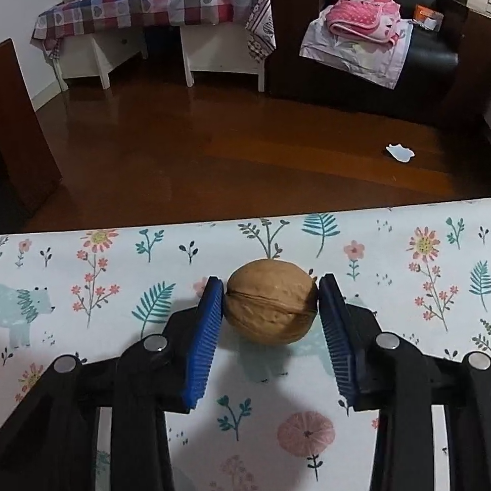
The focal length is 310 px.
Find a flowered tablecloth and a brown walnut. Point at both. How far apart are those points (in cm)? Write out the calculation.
Flowered tablecloth: at (428, 268), depth ≈ 15.4 cm
Brown walnut: at (269, 301), depth ≈ 11.2 cm
Difference across the image ≈ 8.6 cm
Depth difference = 15.4 - 11.2 = 4.2 cm
Total distance = √(difference across the image² + depth difference²) = √(8.6² + 4.2²) = 9.6 cm
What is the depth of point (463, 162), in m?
1.009
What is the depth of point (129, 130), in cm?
115.0
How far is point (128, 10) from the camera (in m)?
1.071
